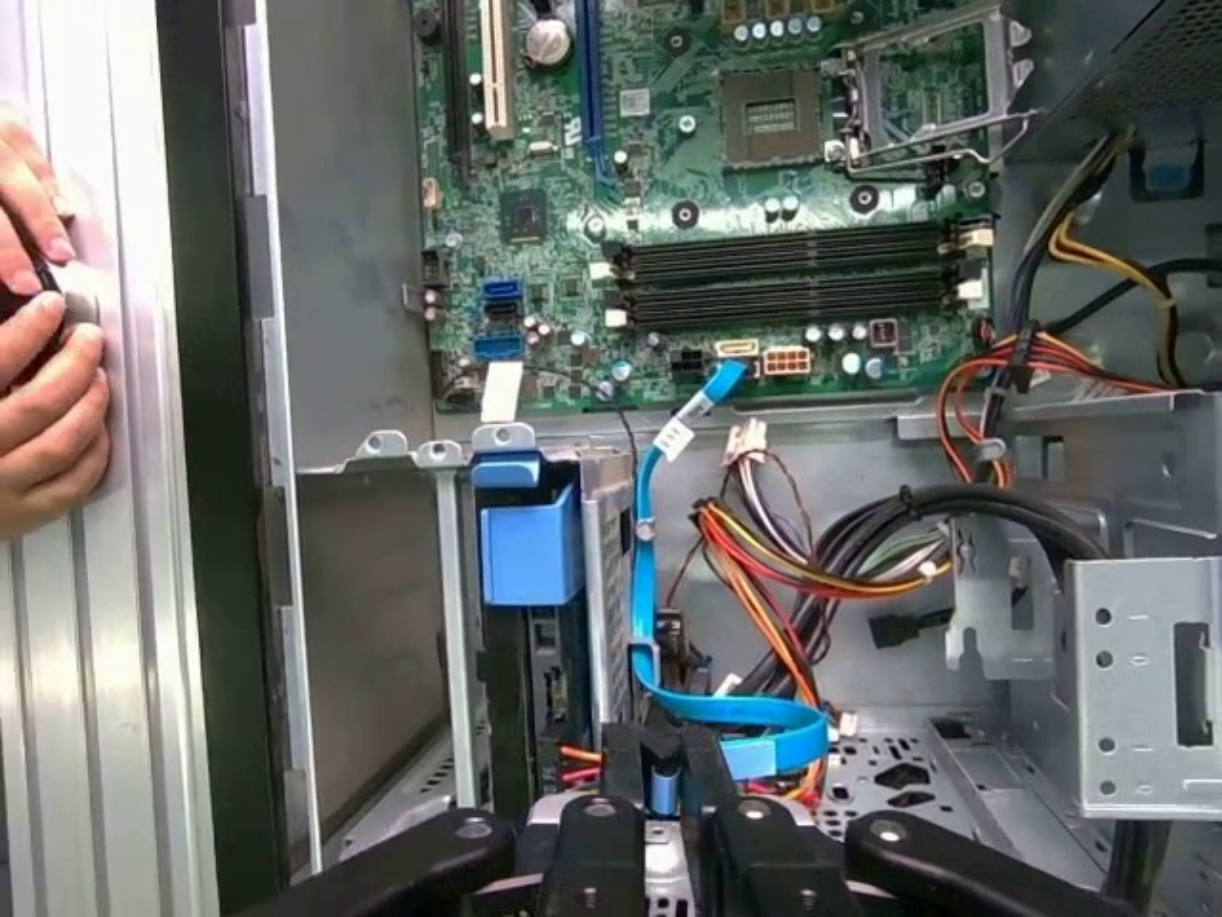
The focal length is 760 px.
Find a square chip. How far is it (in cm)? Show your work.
Pixel: (770, 106)
Opposite edges: (724, 121), (818, 116)
Size in the image = √((818 − 724)² + (121 − 116)²) = 94 px
Actual size ≈ 3.9 cm
Depth = focal length × actual size ÷ size in the image = 760 × 3.9 ÷ 94 = 31.5 cm
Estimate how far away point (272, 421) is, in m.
0.199
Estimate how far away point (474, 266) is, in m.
0.343
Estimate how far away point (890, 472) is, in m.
0.330
